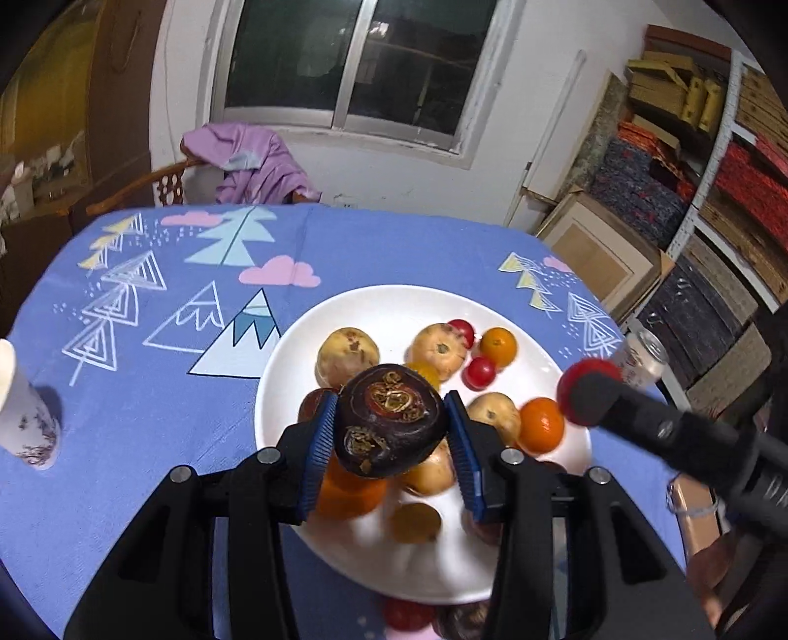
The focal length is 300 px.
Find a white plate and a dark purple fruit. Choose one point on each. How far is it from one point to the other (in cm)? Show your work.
White plate: at (452, 569), depth ≈ 13.4 cm
Dark purple fruit: at (392, 418), depth ≈ 10.6 cm
Gap across the image ≈ 11.9 cm
Depth gap = 13.4 − 10.6 = 2.8 cm
Distance = √(gap across the image² + depth gap²) = √(11.9² + 2.8²) = 12.2 cm
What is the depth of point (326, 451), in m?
0.098
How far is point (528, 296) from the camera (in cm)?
39.0
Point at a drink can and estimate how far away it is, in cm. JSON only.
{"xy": [641, 356], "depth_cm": 23.4}
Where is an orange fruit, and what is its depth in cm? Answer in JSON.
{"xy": [542, 425], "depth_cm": 19.2}
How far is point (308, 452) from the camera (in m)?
0.082
